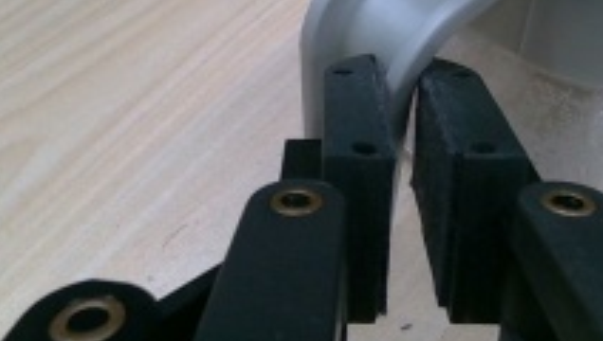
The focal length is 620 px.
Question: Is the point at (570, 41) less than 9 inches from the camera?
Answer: yes

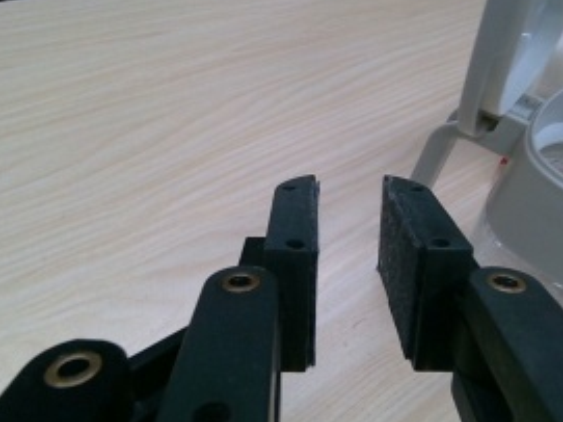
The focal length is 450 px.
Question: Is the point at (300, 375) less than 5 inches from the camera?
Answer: no

